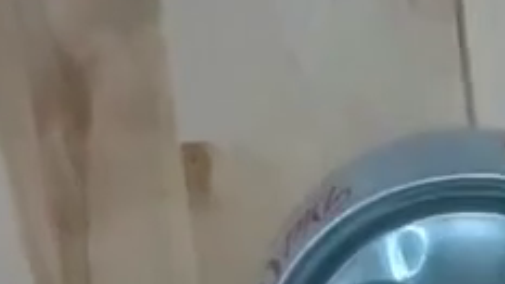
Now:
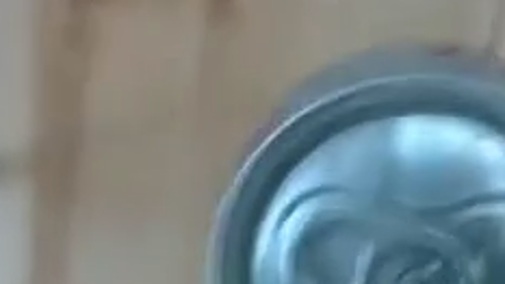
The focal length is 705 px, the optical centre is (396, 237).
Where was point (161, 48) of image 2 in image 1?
[157, 253]
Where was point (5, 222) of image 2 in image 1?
out of view
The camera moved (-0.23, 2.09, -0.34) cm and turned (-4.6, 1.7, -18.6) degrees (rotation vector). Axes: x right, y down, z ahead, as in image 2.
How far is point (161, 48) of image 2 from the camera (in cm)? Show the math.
Same point in image 1: (157, 253)
Lens distortion: small
Without the rotation = (157, 253) rotated by (4.6, -1.7, 18.6) degrees = (149, 115)
Parallax in y = 115 − 48 = 67 px
Pixels from centre = 115 − 237 = -122 px
Depth = (focal length × move down − pixels from centre × move ahead) ÷ parallax = (705 × 2.09 − (-122) × (-0.34)) ÷ 67 = (1473.45 − 41.48) ÷ 67 = 1431.97 ÷ 67 = 21.4 cm
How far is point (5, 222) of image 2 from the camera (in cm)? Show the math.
Same point in image 1: out of view, so can't triangulate
Depth ≈ 22.4 cm
